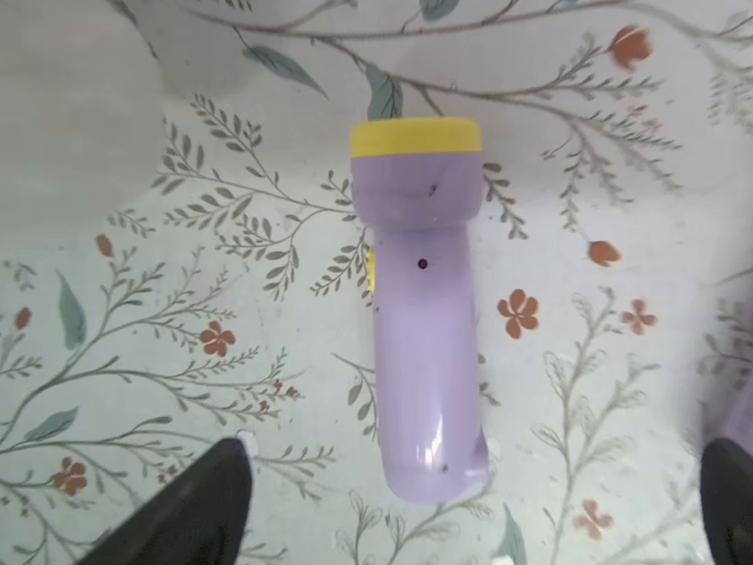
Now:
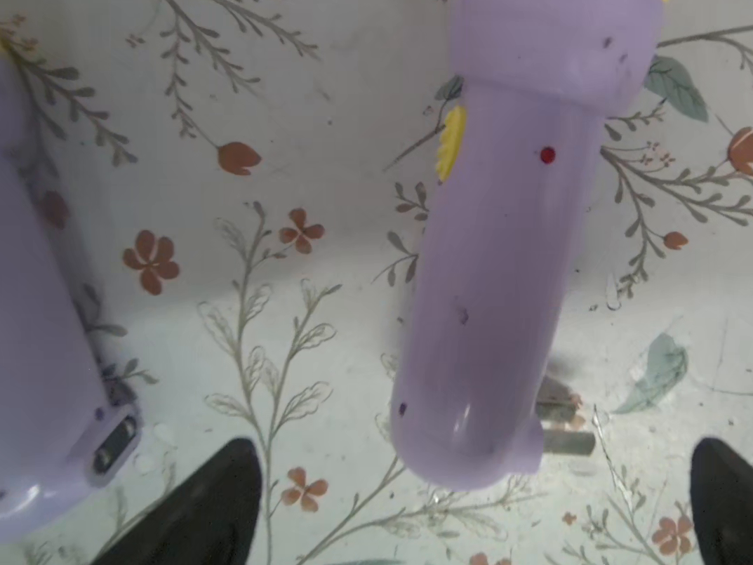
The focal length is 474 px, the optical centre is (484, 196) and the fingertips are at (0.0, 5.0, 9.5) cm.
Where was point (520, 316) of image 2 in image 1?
out of view
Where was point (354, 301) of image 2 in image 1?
[667, 380]
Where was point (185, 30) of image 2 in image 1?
[586, 156]
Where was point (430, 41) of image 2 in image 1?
out of view
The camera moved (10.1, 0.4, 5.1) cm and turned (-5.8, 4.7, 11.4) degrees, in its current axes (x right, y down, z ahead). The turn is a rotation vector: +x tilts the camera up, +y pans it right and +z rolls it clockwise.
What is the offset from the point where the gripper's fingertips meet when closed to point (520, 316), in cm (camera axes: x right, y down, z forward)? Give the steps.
In image 1: out of view, so can't triangulate
Depth ≈ 10.3 cm
Right of the camera ≈ 0.8 cm
Down from the camera ≈ 2.4 cm
From the fingertips = (right, down, depth) − fingertips = (0.8, 2.4, 10.3) − (0.0, 5.0, 9.5) = (0.8, -2.6, 0.8) cm
Between the fingers? no
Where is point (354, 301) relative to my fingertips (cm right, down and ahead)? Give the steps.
In image 1: (667, 380)
Lens distortion: small
Without the rotation = (667, 380) rotated by (5.8, -4.7, -11.4) degrees = (645, 289)
Parallax in x = 645 − 354 = 291 px
Pixels from centre = 645 − 484 = 161 px
Depth = (focal length × move right − pixels from centre × move ahead) / parallax = (474 × 10.1 − 161 × 5.1) / 291 = (4787.4 − 821.1) / 291 = 3966.3 / 291 = 13.6 cm
Right of the camera ≈ -3.7 cm
Down from the camera ≈ 2.8 cm
From the fingertips = (right, down, depth) − fingertips = (-3.7, 2.8, 13.6) − (0.0, 5.0, 9.5) = (-3.7, -2.2, 4.1) cm
Between the fingers? no
